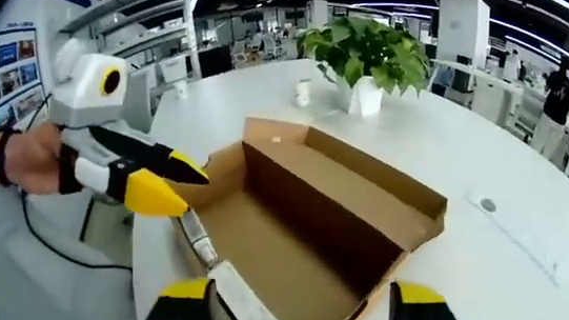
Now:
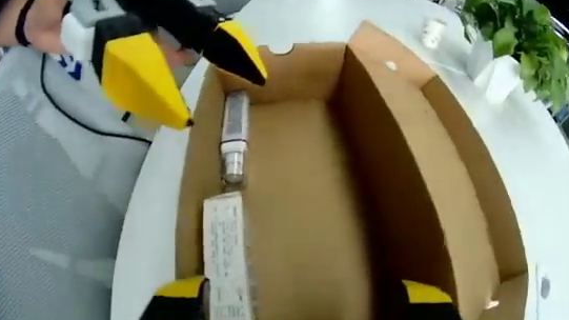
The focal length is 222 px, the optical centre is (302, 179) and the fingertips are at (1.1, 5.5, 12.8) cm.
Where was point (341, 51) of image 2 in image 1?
[240, 147]
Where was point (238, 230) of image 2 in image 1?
[240, 280]
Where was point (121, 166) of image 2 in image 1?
[113, 295]
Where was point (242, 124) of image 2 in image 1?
[200, 226]
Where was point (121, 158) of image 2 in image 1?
[112, 288]
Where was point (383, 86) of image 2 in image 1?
[277, 157]
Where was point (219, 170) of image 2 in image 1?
[200, 261]
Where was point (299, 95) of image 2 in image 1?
[225, 191]
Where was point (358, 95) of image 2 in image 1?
[264, 171]
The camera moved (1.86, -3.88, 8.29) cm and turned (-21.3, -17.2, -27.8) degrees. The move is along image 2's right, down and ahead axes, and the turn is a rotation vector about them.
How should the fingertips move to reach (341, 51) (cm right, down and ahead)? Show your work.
Match in image 1: (240, 147)
Lens distortion: too large to triangulate
Estimated depth ≈ 22.1 cm
Right of the camera ≈ 4.4 cm
Down from the camera ≈ -14.7 cm
Offset = (right, down, depth) − fingertips = (4.4, -14.7, 22.1) − (1.1, 5.5, 12.8) = (3.3, -20.2, 9.3) cm
Between the fingers? no
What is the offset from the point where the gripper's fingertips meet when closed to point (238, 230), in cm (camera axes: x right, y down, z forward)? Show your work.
Match in image 1: (240, 280)
Lens distortion: too large to triangulate
Estimated depth ≈ 13.3 cm
Right of the camera ≈ -4.0 cm
Down from the camera ≈ 3.2 cm
Offset = (right, down, depth) − fingertips = (-4.0, 3.2, 13.3) − (1.1, 5.5, 12.8) = (-5.1, -2.3, 0.5) cm
Between the fingers? no
